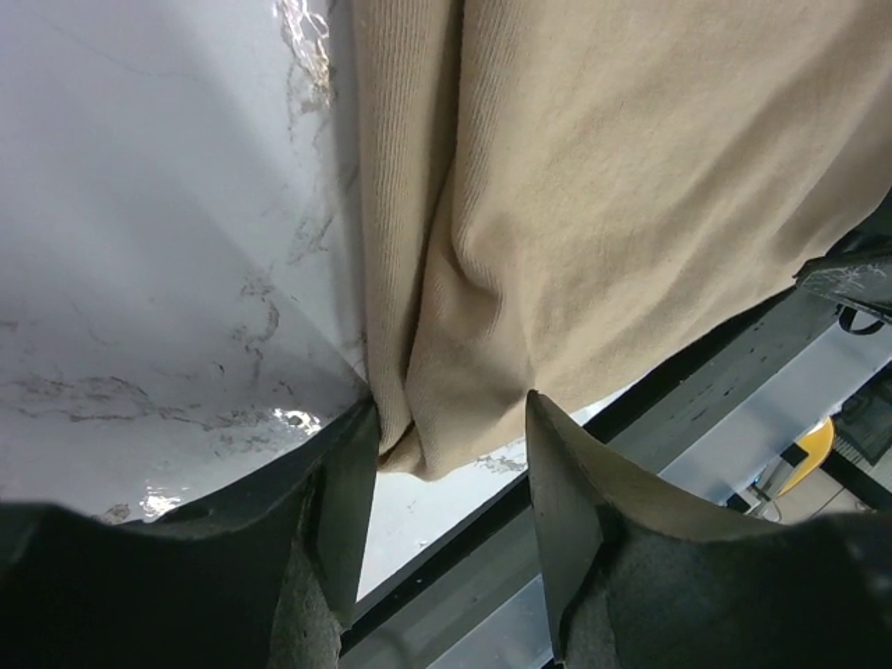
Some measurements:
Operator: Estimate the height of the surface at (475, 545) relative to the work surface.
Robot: Its height is 0.0 centimetres.
